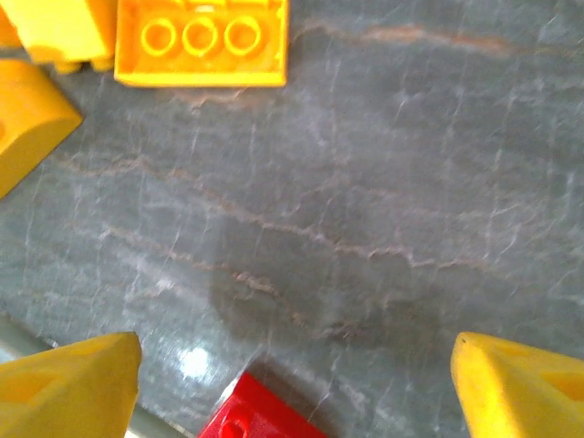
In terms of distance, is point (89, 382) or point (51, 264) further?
point (51, 264)

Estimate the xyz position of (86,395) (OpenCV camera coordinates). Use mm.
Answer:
(-42, 36, 70)

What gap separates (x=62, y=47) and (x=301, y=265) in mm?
121

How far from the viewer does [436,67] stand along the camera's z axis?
135 millimetres

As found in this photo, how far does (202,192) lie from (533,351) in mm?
117

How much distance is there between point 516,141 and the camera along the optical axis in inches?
5.18

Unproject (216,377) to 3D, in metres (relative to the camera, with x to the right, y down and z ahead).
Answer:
(-0.031, 0.064, 0.140)

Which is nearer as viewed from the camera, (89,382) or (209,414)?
(89,382)

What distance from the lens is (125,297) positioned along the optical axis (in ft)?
0.474

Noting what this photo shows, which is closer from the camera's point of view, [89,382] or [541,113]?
[89,382]

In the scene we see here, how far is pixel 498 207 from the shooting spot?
13.2cm

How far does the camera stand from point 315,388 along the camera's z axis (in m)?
0.137

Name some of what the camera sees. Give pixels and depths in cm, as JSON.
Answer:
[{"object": "red brick", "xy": [260, 418], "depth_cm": 12.0}, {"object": "oblong yellow brick", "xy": [203, 41], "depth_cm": 13.3}]

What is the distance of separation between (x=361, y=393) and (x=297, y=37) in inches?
5.51

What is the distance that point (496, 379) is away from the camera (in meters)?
0.075

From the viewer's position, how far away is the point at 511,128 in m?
0.132

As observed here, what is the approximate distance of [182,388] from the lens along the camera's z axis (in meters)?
0.142
